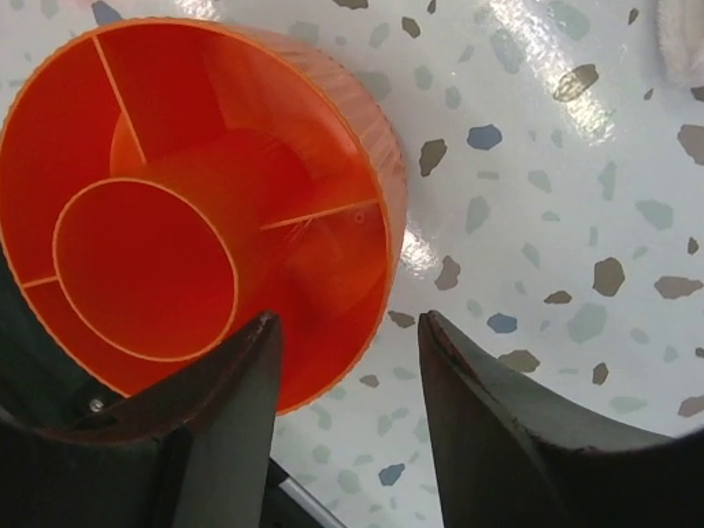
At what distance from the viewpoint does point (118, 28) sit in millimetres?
165

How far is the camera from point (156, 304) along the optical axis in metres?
0.196

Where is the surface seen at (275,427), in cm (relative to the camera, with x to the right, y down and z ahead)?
(-4.7, 10.1, 33.6)

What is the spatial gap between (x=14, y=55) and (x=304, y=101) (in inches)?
6.15

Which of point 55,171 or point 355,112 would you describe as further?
point 55,171

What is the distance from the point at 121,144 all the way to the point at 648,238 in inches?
9.89

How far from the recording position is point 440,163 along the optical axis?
0.856ft

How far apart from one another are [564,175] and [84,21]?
24.2 cm

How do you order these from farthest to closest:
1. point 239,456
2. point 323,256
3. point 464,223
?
point 464,223
point 323,256
point 239,456

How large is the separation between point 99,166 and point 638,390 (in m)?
0.297

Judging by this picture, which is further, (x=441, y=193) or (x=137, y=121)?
(x=441, y=193)

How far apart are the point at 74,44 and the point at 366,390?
0.228 metres

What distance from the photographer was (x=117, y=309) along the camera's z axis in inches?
7.30

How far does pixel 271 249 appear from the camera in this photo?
18.3 cm

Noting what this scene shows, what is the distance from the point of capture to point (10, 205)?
0.649 feet

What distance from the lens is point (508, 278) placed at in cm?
27.9

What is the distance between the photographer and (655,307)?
27.5 centimetres

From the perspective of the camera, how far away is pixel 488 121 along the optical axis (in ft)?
0.821

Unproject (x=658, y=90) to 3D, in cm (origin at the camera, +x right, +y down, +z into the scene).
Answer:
(13.6, -7.7, 23.6)

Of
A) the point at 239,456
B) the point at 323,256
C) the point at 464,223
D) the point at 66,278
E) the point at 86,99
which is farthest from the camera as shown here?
the point at 464,223

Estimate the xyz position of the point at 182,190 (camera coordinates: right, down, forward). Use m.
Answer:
(-0.049, -0.021, 0.155)

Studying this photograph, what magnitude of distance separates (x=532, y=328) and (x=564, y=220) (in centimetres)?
6.2

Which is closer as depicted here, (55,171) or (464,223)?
(55,171)
